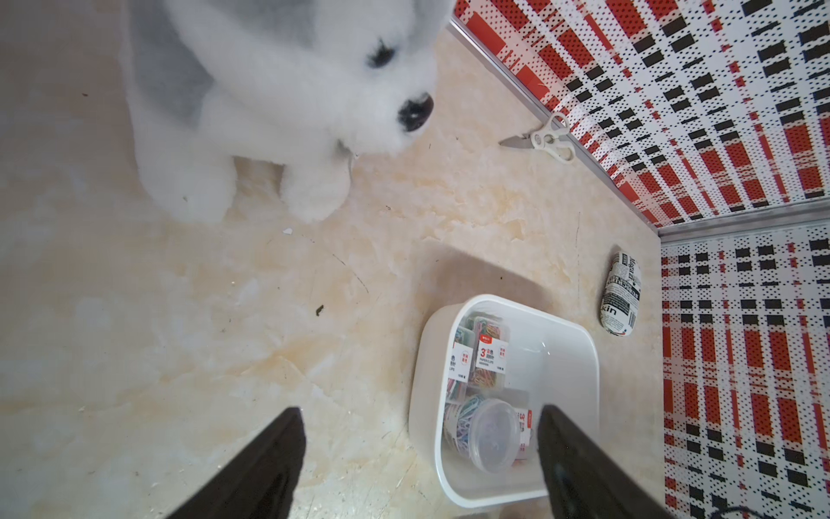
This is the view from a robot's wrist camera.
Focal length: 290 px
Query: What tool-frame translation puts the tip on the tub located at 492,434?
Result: right by 6.8 centimeters / down by 17.1 centimeters / forward by 10.9 centimeters
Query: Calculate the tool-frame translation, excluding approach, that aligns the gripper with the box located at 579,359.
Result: right by 20.4 centimeters / down by 18.9 centimeters
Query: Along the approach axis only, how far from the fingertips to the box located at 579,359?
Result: 21.4 centimeters
